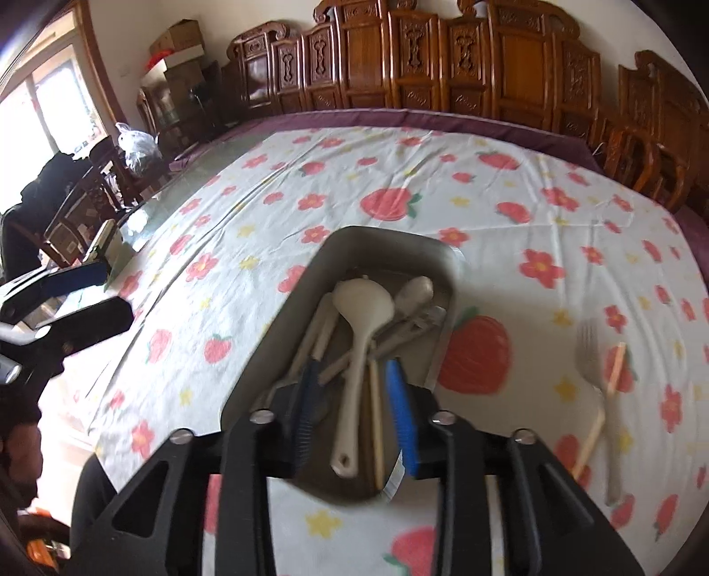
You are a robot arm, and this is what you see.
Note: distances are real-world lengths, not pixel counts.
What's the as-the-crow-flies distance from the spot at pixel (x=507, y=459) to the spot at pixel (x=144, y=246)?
62.1 centimetres.
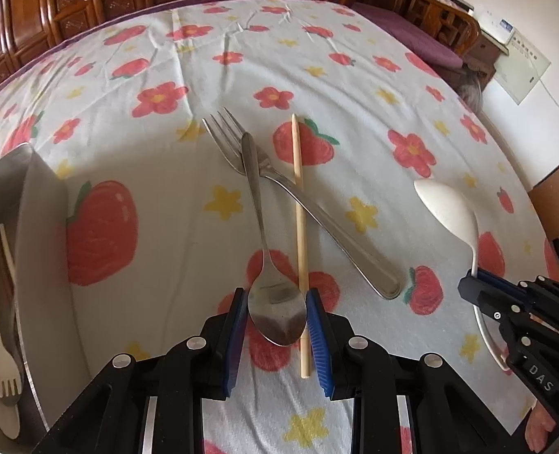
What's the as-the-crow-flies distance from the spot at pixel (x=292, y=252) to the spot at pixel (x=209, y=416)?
10.9 centimetres.
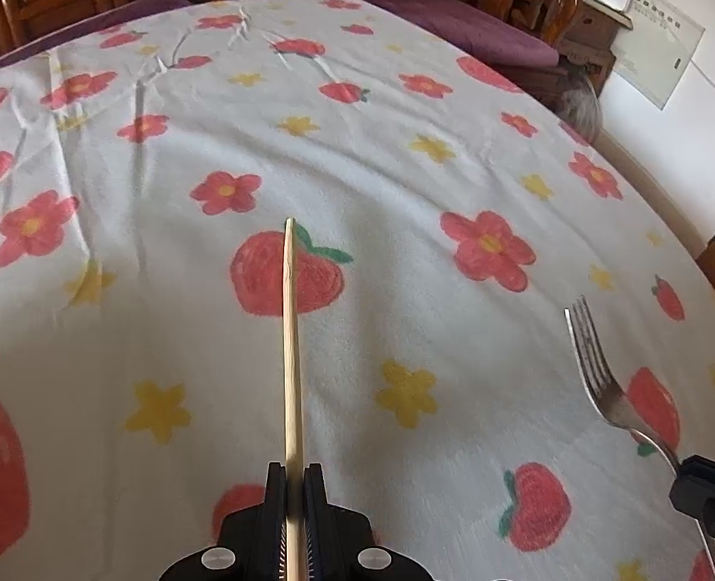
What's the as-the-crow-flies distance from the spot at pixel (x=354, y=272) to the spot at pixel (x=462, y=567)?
12.8 centimetres.
